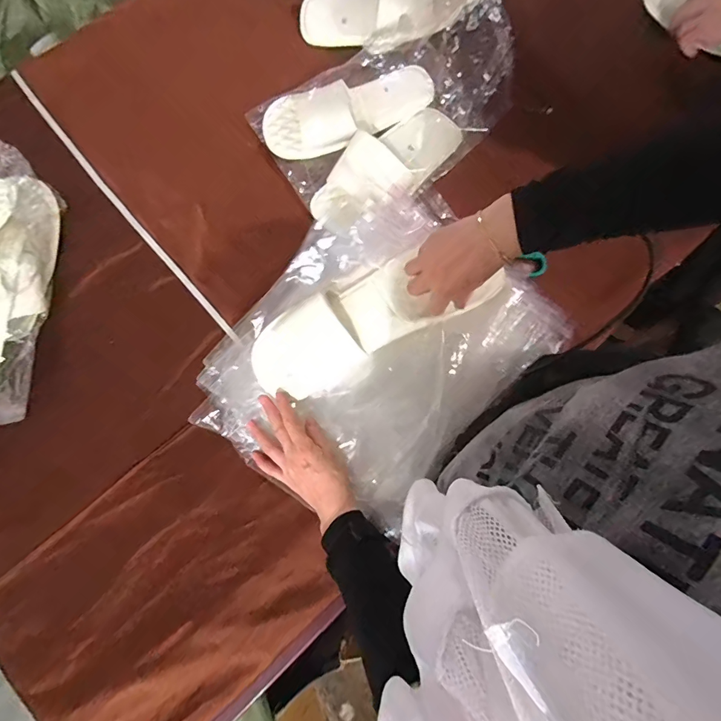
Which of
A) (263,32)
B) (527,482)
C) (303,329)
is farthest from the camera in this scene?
(263,32)

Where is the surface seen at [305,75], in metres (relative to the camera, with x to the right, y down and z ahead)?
(-0.095, -0.496, 0.710)

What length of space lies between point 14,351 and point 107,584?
1.053 ft

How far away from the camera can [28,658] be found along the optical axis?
1.614ft

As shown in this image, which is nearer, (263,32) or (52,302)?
(52,302)

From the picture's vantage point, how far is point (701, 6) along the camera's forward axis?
2.153 feet

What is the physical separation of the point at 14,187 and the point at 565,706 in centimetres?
75.2

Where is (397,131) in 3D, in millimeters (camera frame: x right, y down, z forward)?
(57, -356, 636)

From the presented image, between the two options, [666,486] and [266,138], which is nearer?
[666,486]

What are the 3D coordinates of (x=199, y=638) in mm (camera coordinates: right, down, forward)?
(-197, 340, 499)

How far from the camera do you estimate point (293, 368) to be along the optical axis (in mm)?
556

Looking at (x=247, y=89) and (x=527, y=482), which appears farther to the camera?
(x=247, y=89)

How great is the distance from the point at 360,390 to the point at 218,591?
0.308 meters

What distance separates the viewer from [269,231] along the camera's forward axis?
640mm

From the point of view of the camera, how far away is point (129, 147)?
2.150 ft

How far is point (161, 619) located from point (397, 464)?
1.147 feet

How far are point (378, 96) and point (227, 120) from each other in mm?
248

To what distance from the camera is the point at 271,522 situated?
0.557 m

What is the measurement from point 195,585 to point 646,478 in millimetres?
515

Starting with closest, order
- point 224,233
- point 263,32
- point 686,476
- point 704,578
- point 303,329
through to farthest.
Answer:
point 704,578
point 686,476
point 303,329
point 224,233
point 263,32

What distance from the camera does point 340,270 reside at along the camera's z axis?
22.30 inches

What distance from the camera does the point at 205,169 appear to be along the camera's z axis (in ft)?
2.138

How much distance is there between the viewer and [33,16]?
78.8 centimetres
